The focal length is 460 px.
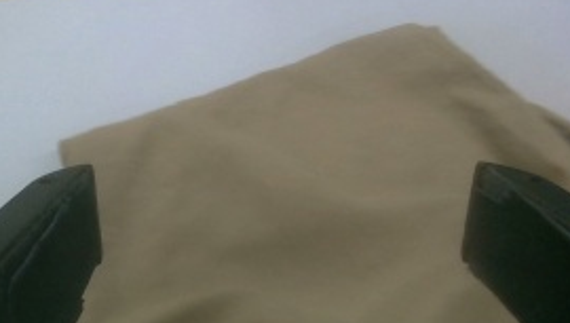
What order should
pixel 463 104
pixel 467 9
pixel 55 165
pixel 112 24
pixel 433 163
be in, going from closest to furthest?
pixel 55 165 → pixel 433 163 → pixel 463 104 → pixel 112 24 → pixel 467 9

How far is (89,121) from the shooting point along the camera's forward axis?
21.6 cm

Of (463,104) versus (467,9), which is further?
(467,9)

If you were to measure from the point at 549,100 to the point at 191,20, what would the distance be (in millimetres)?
248

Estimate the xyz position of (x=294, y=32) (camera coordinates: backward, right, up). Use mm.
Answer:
(-314, 6, 88)

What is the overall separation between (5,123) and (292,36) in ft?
0.608

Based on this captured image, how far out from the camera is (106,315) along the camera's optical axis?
15.1cm

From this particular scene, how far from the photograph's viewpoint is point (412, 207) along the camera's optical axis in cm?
19.8

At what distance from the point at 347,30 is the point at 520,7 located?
19.4 cm

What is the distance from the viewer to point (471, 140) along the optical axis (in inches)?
9.35

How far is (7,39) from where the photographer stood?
9.48 inches

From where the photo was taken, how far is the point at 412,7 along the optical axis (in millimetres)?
380

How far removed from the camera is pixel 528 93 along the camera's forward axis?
32.8cm

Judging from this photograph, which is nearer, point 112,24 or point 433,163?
point 433,163

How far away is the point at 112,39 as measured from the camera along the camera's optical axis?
26.3cm

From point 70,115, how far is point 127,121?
37 millimetres

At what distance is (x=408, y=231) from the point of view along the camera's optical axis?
0.621 ft

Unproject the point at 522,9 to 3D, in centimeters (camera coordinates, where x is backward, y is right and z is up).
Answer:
(-42.5, 20.8, 13.4)

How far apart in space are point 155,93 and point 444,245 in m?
0.159

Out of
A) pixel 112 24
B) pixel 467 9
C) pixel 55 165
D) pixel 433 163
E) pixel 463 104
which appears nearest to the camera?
pixel 55 165

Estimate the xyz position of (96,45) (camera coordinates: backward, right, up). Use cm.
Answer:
(-25.5, -11.0, 6.8)

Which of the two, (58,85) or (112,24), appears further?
(112,24)
